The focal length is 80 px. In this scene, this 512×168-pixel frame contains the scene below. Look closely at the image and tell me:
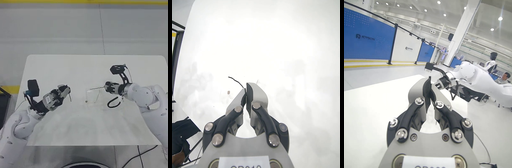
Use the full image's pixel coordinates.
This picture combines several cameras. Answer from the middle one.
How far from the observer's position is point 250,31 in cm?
22.3

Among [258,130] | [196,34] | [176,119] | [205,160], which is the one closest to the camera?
[205,160]

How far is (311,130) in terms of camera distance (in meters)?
0.176

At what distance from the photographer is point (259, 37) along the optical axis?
0.701 ft

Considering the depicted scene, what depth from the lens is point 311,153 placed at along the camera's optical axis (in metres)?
0.176

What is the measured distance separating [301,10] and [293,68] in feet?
0.472

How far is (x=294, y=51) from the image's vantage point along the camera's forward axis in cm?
18.3

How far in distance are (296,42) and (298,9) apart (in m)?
0.086

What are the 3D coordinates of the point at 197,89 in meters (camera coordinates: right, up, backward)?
(-0.263, -0.027, -0.320)

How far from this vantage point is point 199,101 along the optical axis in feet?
1.037

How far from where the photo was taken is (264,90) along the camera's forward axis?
0.700 ft

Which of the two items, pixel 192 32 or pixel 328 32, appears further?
pixel 192 32

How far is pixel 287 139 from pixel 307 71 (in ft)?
0.529

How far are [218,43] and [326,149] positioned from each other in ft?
1.417

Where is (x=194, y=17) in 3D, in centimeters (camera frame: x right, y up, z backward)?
(-30.4, 33.1, -32.4)

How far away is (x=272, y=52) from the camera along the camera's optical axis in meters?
0.202

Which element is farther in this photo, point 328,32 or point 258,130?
point 328,32

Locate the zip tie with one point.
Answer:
(236,81)
